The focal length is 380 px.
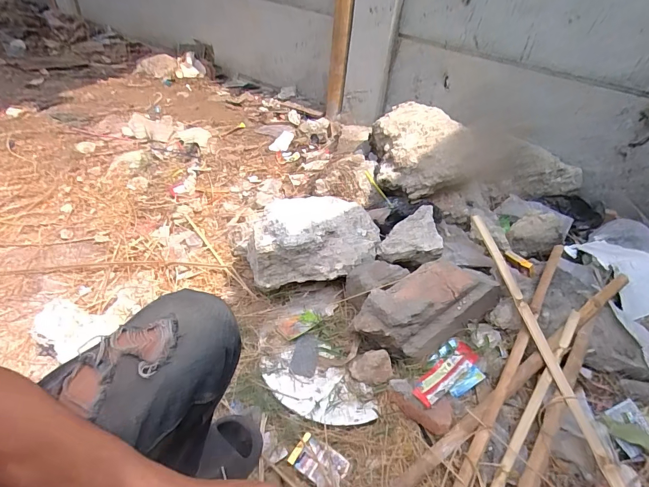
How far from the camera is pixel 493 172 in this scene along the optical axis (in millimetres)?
1393

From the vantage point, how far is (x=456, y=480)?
692 mm

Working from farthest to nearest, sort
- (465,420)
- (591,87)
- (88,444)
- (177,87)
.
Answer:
(177,87) > (591,87) > (465,420) > (88,444)

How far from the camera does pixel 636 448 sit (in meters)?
0.781

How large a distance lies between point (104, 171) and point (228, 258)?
2.003 ft

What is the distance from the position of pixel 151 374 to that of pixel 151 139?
1372 mm

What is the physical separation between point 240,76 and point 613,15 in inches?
61.56

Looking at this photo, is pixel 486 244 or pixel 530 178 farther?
pixel 530 178

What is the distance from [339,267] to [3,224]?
39.20 inches

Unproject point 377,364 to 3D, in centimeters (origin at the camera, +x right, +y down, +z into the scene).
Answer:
(12.0, 27.5, 86.5)

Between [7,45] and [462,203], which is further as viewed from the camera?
[7,45]

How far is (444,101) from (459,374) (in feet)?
3.480

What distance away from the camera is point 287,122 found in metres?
1.688

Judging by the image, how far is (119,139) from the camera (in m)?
1.506

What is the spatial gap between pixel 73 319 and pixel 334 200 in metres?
0.705

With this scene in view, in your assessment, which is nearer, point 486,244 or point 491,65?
point 486,244

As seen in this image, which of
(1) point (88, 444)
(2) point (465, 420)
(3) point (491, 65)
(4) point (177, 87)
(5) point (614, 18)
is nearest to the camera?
(1) point (88, 444)

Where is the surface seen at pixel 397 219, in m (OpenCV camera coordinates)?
(0.215, -0.072, 1.124)

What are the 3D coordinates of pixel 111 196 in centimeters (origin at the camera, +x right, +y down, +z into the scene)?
(-71.0, -15.7, 126.8)

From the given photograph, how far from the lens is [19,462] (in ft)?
0.977

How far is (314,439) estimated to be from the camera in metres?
0.775

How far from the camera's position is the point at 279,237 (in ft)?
2.975

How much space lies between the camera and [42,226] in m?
1.138
